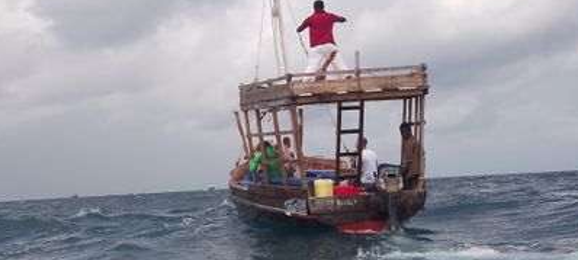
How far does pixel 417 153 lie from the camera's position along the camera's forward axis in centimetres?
1703

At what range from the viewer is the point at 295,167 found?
18.9m

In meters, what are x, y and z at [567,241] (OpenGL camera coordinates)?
(6.01, -2.43, -16.51)

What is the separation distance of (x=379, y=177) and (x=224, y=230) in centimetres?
673

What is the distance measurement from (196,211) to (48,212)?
13993mm

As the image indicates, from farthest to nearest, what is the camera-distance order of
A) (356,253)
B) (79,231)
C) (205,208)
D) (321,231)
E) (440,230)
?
(205,208) > (79,231) > (440,230) > (321,231) > (356,253)

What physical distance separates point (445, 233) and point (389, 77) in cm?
570

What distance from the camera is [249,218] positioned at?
21044mm

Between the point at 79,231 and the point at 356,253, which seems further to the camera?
the point at 79,231

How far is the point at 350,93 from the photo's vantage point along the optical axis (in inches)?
631

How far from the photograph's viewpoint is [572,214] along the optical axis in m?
23.1

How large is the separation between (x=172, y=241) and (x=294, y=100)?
6674mm

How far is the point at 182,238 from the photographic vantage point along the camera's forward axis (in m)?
20.8

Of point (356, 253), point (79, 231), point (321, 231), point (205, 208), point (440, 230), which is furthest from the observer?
point (205, 208)

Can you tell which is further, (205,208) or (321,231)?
(205,208)

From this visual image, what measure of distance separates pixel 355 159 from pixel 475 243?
3.96 metres

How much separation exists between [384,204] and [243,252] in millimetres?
3213

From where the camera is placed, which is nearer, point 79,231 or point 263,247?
point 263,247

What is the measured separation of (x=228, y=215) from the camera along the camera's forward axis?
29.0 meters

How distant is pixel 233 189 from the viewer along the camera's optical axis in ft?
74.5

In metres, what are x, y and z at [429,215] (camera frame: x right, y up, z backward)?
(4.92, -3.03, -26.64)

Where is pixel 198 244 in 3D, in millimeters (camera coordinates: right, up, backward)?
(-2306, -2911, -18825)

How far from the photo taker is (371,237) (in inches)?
636
